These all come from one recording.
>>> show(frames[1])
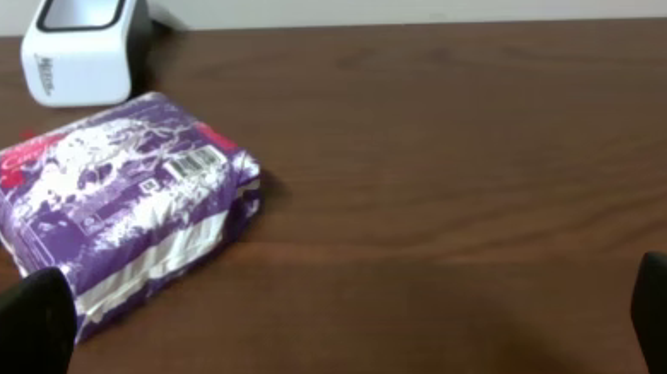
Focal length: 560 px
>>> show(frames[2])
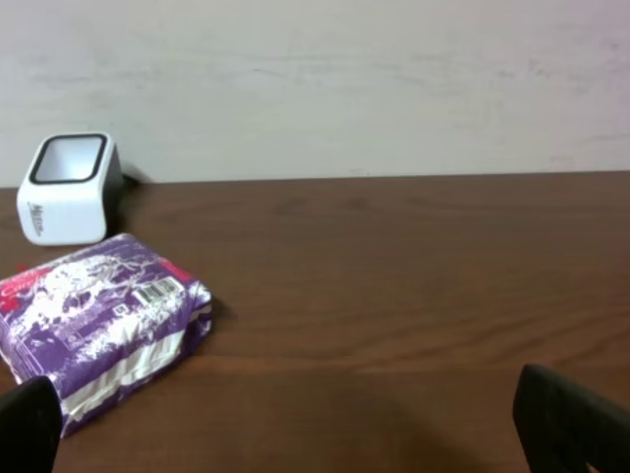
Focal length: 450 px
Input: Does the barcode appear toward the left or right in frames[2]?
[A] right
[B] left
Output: B
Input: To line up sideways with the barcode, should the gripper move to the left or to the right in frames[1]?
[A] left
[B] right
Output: A
